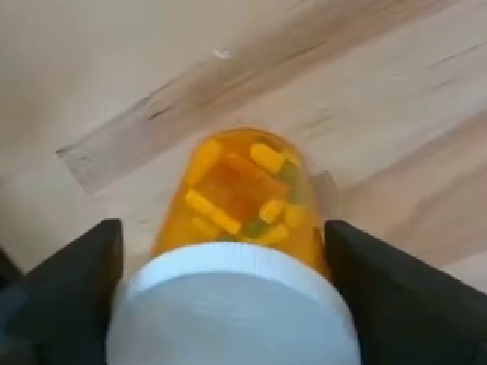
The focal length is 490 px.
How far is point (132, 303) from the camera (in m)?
0.080
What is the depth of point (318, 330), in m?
0.077
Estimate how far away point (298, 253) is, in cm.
8.9
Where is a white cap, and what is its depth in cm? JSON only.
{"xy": [232, 341], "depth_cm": 8.2}
